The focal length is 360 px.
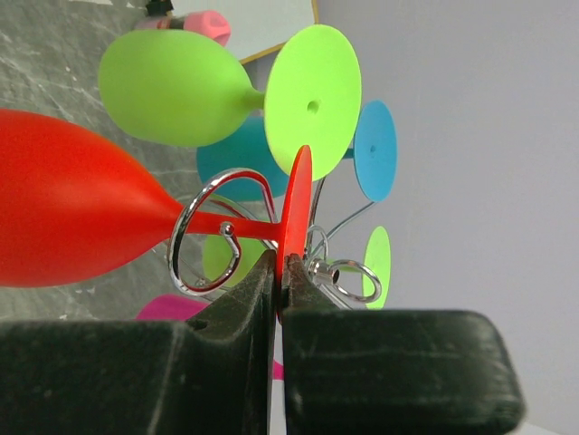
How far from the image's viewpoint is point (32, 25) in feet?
1.14

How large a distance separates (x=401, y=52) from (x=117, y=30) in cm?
38.3

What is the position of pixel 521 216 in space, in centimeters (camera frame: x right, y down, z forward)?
(32.5, 0.2, 50.8)

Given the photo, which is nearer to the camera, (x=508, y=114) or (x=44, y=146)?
(x=44, y=146)

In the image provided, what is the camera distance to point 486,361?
0.103 ft

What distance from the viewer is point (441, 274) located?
60.1 centimetres

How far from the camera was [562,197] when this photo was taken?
474mm

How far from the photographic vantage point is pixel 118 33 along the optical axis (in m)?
0.42

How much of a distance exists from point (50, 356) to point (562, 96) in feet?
1.86

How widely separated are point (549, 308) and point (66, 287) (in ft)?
2.16

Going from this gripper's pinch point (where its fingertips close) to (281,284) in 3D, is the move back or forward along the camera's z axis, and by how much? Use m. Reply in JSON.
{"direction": "back", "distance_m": 0.036}

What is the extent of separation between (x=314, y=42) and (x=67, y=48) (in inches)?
13.52

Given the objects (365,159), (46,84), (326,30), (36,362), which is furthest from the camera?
(46,84)

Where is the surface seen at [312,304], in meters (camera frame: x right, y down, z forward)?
(0.004, 0.023, 0.091)

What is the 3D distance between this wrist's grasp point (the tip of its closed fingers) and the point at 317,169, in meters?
0.06

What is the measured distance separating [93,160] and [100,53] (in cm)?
33.9

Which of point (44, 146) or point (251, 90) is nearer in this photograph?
point (44, 146)

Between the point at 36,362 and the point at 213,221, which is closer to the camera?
the point at 36,362

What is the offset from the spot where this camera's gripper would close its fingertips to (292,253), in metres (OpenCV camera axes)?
(0.002, -0.001, 0.001)

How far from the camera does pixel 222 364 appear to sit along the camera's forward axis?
0.05 meters

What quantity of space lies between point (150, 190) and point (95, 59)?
1.124ft

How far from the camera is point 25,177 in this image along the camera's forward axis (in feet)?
0.43

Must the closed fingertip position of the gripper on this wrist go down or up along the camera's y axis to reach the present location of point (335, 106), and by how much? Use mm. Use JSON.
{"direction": "up", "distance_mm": 75}

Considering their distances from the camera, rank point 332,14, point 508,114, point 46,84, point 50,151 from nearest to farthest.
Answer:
1. point 50,151
2. point 46,84
3. point 508,114
4. point 332,14

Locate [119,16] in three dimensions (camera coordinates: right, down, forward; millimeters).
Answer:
(-211, -236, 420)

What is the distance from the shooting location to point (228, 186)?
334 millimetres

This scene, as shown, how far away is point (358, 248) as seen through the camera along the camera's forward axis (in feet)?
2.21
